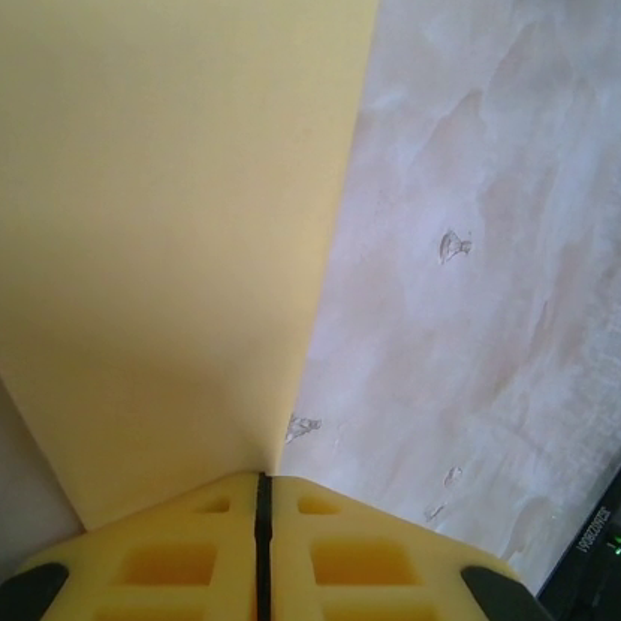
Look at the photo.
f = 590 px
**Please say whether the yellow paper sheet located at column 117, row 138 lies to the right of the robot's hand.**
No

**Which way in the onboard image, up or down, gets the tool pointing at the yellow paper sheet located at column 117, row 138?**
Up

